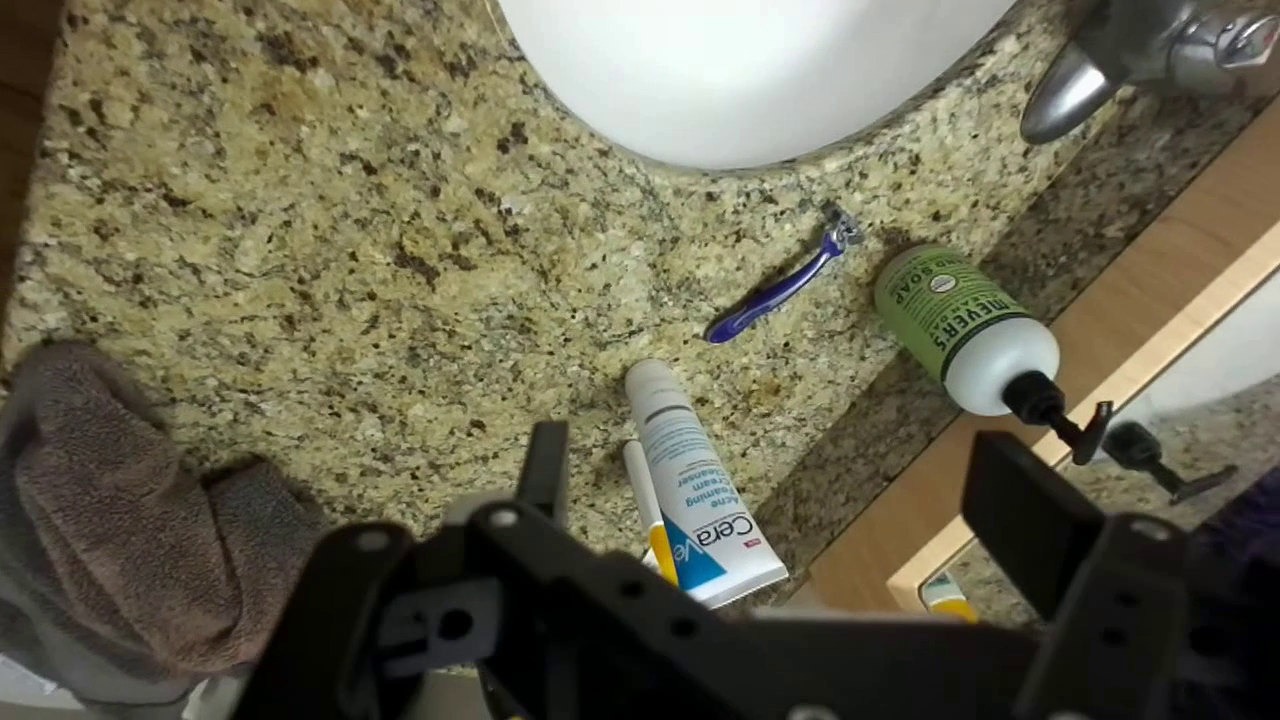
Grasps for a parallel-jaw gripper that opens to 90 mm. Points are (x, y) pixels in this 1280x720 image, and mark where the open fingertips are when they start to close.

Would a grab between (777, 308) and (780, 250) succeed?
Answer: Yes

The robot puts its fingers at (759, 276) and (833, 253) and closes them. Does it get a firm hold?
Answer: No

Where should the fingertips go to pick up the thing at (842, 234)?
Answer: [[769, 247], [822, 281]]

